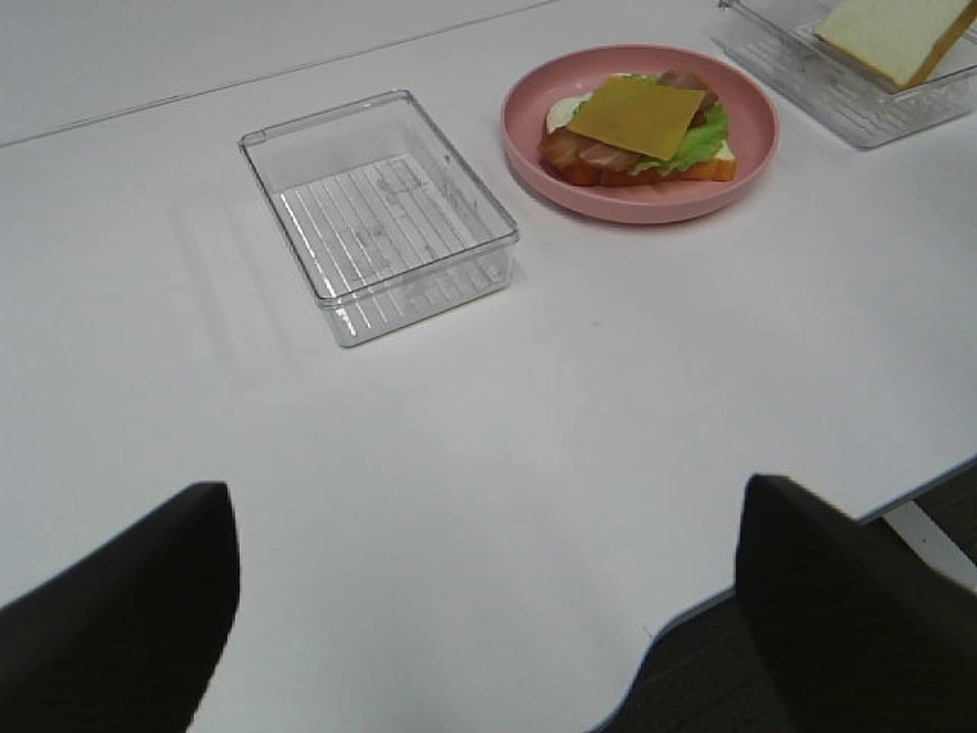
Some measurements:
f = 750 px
<question>What depth does the camera see the plate at?</question>
<answer>Estimated at 20.4 inches.</answer>
<question>Before I go further, how long is the sandwich at (x=638, y=130)?</question>
<answer>Approximately 5.4 inches.</answer>
